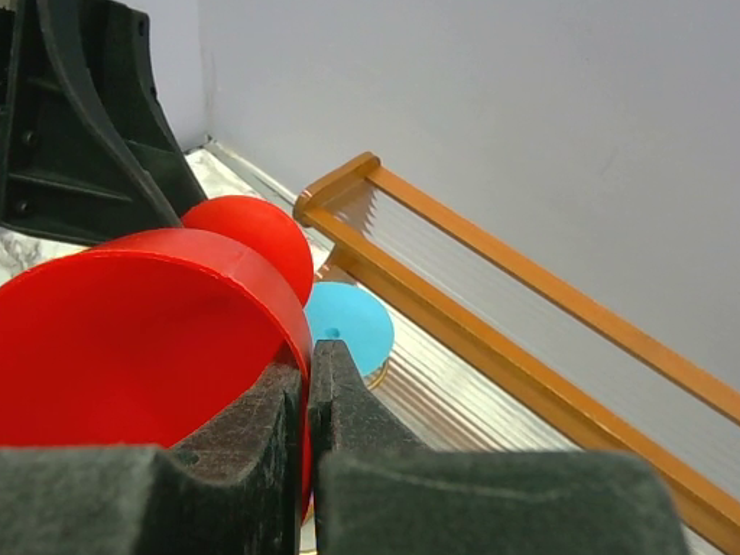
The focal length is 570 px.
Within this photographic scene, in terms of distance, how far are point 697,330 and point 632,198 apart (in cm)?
14.6

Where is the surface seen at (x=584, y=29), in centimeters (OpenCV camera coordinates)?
(18.8, -21.7, 50.6)

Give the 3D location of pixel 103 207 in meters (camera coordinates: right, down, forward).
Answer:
(-0.117, -0.031, 0.242)

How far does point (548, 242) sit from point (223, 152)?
60.8cm

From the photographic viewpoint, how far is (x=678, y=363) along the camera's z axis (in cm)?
44.3

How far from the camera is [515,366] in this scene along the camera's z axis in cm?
41.8

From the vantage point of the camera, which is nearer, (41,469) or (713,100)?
(41,469)

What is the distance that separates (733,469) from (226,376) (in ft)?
1.439

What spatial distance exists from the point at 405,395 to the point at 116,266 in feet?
2.003

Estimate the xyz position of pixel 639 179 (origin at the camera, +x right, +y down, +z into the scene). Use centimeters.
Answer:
(25.0, -9.1, 53.9)

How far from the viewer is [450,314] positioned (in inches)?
17.15

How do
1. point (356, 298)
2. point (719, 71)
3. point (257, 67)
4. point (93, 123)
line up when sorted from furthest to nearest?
point (257, 67)
point (719, 71)
point (356, 298)
point (93, 123)

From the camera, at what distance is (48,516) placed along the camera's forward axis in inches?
1.21

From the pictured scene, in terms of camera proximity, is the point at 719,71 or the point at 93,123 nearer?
the point at 93,123

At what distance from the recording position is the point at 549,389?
0.408m

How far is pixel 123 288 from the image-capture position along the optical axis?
147 mm

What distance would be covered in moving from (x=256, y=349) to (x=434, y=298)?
29.5 cm

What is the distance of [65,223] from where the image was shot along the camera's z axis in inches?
9.54

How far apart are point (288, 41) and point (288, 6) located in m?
0.047

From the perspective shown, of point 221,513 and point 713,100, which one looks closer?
point 221,513

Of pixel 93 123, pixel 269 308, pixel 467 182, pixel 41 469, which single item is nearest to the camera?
pixel 41 469

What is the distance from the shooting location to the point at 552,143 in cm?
58.1

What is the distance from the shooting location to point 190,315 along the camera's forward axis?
15.9 cm
